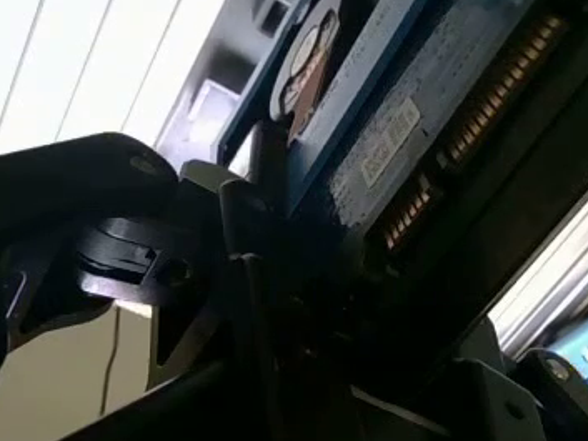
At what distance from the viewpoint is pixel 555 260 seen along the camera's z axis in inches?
21.37

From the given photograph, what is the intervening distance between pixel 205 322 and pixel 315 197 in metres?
0.039

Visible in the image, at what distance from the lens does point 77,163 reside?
0.101 metres

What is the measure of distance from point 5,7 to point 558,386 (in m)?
0.429

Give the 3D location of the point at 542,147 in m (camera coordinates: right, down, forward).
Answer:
(0.034, -0.010, 0.091)

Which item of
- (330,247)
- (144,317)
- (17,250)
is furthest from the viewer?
(144,317)

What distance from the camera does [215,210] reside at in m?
0.119

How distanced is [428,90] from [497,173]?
21 millimetres

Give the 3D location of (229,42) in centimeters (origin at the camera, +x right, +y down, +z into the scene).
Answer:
(-4.3, -11.9, 44.0)

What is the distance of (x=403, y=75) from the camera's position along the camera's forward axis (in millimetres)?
117

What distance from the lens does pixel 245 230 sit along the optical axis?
111mm

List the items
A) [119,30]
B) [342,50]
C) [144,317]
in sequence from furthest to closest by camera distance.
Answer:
[144,317]
[119,30]
[342,50]

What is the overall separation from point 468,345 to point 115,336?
1.582 feet

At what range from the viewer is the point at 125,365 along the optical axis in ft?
1.841

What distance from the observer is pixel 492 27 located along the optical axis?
97mm

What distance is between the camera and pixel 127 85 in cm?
46.1

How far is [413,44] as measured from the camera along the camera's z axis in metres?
0.118

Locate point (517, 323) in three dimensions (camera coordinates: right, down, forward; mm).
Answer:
(197, 91, 579)

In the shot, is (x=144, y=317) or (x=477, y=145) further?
(x=144, y=317)

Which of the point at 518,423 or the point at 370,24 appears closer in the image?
the point at 518,423

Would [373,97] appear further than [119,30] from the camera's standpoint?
No

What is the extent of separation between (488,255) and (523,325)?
0.522m

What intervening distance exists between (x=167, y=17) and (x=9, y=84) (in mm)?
123
